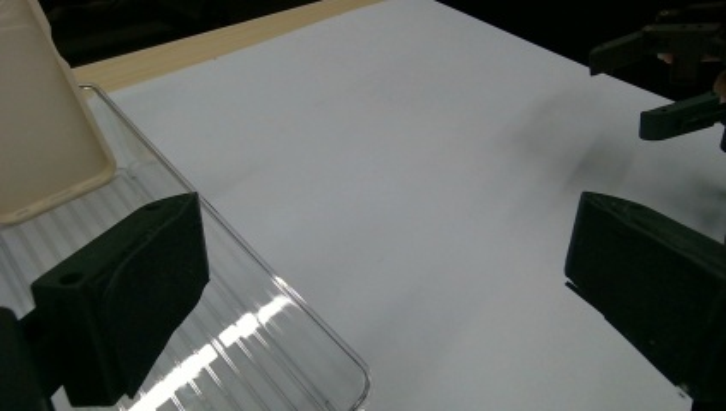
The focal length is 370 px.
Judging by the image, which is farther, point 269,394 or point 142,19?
point 142,19

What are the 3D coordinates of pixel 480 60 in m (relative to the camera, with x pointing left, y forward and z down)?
(-0.157, 0.493, -0.193)

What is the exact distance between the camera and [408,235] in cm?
28.1

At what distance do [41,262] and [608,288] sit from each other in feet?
0.952

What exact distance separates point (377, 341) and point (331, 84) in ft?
0.929

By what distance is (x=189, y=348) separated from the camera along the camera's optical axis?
0.206 m

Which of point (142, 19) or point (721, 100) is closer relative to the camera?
point (721, 100)

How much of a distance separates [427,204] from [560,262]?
0.363ft

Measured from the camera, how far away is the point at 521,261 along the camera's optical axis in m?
0.280

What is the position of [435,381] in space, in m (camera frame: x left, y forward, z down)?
(-0.042, 0.213, 0.101)

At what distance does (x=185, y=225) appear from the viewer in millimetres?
81

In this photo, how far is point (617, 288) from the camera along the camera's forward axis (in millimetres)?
76

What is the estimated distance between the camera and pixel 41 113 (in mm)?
223

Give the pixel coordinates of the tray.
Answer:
[257, 341]

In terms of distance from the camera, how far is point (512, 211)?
313mm

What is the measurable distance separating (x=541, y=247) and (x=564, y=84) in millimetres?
295

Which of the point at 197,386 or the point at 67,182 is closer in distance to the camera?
the point at 197,386

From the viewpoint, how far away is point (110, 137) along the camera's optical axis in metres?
0.275
